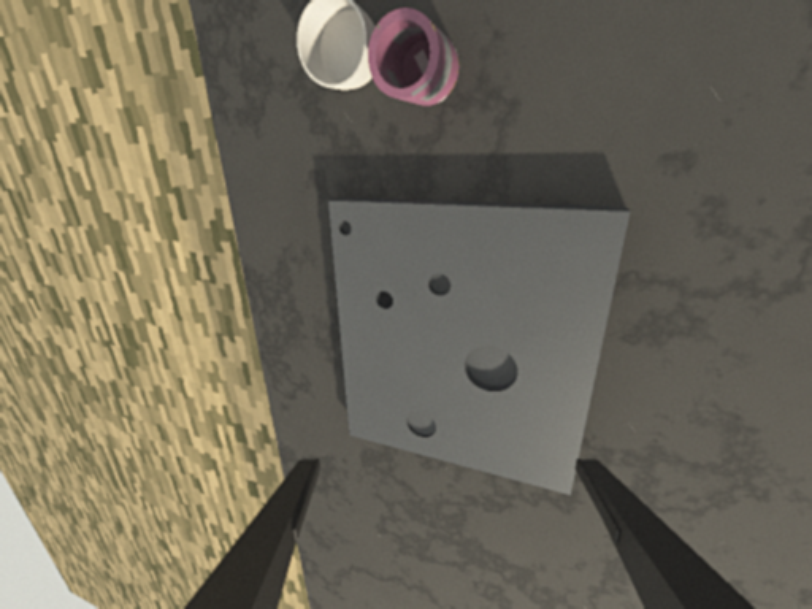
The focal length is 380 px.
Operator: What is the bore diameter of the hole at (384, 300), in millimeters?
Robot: About 12 millimeters.
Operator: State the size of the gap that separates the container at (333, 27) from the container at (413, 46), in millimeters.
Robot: About 9 millimeters.
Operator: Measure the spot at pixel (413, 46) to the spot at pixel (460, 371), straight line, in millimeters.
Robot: About 181 millimeters.
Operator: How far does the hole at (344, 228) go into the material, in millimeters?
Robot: About 5 millimeters.
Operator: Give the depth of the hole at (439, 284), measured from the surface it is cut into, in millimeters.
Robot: About 5 millimeters.
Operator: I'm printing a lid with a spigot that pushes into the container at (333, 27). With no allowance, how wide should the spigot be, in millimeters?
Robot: About 37 millimeters.
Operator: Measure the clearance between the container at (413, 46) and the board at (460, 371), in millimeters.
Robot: About 49 millimeters.
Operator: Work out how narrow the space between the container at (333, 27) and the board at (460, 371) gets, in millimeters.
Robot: About 58 millimeters.
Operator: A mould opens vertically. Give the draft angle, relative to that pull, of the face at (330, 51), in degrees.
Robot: About 90 degrees.
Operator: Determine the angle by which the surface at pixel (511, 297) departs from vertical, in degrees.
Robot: About 90 degrees.
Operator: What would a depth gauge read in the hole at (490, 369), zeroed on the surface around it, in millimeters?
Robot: About 7 millimeters.
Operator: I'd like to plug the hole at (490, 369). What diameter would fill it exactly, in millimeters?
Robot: About 32 millimeters.
